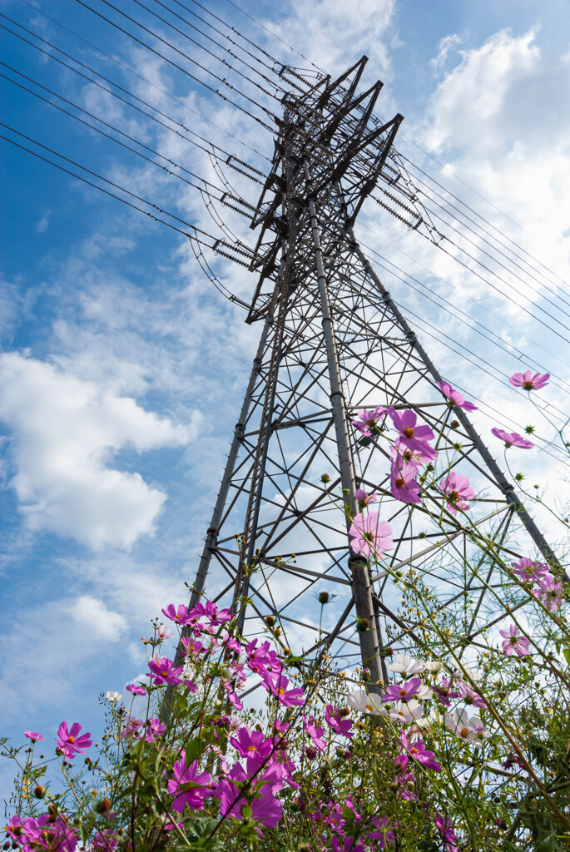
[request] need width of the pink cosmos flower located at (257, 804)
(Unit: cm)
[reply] About 7.2cm, judging by the image.
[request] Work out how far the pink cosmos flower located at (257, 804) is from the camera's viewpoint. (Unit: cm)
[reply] Depth: 57.4cm.
